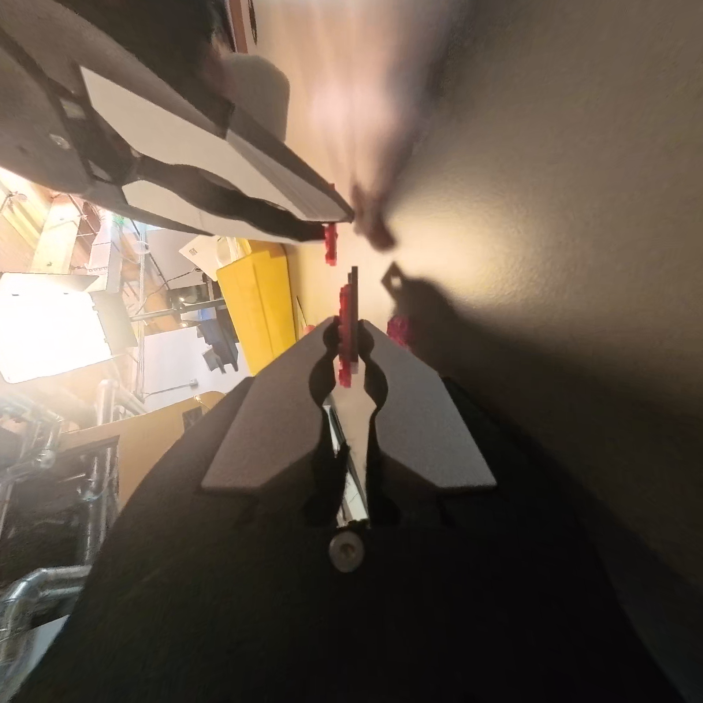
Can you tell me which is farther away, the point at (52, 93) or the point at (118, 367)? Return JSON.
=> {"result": "point at (118, 367)"}
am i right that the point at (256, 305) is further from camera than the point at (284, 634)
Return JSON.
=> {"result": true}
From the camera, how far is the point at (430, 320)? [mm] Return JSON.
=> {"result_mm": 109}
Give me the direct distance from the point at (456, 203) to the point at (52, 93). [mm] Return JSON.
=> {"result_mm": 133}
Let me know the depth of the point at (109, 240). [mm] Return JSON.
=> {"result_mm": 4667}
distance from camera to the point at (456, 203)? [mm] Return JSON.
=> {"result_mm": 83}
